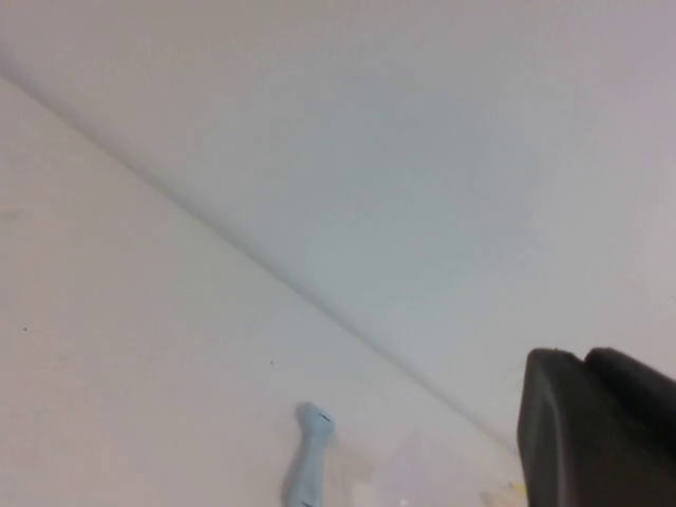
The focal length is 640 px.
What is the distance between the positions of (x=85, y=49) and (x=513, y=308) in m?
0.532

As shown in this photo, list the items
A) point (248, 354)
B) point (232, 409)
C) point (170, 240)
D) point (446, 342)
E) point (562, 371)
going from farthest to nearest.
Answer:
1. point (446, 342)
2. point (170, 240)
3. point (248, 354)
4. point (232, 409)
5. point (562, 371)

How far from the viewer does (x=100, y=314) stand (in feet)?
1.501

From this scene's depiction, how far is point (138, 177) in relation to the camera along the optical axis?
733mm

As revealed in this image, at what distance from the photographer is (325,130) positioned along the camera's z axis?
2.164 ft

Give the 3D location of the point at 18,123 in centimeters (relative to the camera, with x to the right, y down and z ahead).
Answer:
(-31.8, -13.5, 64.0)

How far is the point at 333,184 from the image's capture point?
2.247ft

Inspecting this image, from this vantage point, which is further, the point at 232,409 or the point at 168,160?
the point at 168,160

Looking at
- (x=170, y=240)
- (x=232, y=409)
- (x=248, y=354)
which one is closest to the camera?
(x=232, y=409)

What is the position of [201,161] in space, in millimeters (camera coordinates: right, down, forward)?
(-147, -105, 682)

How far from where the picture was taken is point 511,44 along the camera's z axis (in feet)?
2.018

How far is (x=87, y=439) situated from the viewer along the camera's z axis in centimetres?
35.0

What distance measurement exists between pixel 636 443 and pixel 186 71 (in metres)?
0.630

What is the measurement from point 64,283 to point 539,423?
418 millimetres

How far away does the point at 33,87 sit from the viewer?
2.169 feet

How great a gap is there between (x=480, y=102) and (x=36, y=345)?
458 mm

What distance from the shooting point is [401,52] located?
62.2 centimetres

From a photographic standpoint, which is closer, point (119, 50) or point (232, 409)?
point (232, 409)

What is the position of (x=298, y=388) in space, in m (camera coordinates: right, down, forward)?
(-0.037, 0.114, 0.570)

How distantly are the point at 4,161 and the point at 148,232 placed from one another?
13.7 centimetres

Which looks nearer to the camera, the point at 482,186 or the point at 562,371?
the point at 562,371

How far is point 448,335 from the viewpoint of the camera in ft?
2.484

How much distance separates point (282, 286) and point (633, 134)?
40.8cm
